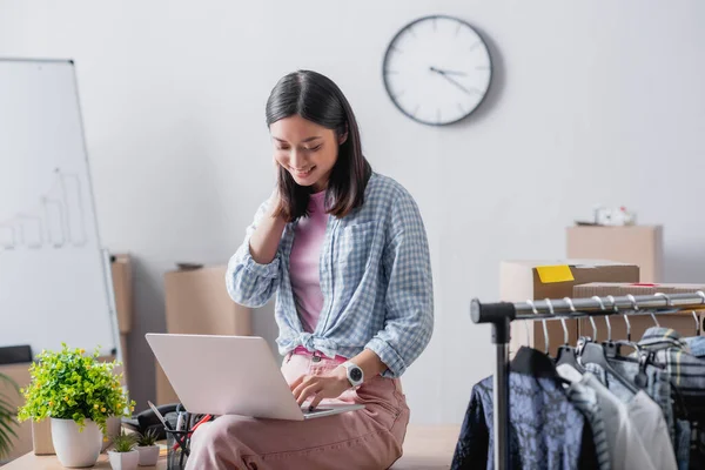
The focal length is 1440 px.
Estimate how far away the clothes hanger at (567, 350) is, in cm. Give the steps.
Edges: (566, 298), (575, 369)
True size ≈ 12.6 cm
Apparent size = √((575 - 566)² + (369 - 298)²) = 72 px
Depth = focal length · true size / apparent size = 1440 · 12.6 / 72 = 252.0 cm
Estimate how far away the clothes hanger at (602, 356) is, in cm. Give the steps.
Edges: (630, 295), (632, 393)
True size ≈ 16.9 cm
Apparent size = √((632 - 630)² + (393 - 295)²) = 98 px
Depth = focal length · true size / apparent size = 1440 · 16.9 / 98 = 248.3 cm
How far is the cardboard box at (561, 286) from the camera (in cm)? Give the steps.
Edges: (499, 282), (639, 280)
True size ≈ 29.9 cm
Apparent size = √((639 - 499)² + (282 - 280)²) = 140 px
Depth = focal length · true size / apparent size = 1440 · 29.9 / 140 = 307.5 cm
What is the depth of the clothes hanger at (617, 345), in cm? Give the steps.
Edges: (624, 296), (617, 355)
True size ≈ 10.5 cm
Apparent size = √((624 - 617)² + (355 - 296)²) = 59 px
Depth = focal length · true size / apparent size = 1440 · 10.5 / 59 = 256.3 cm
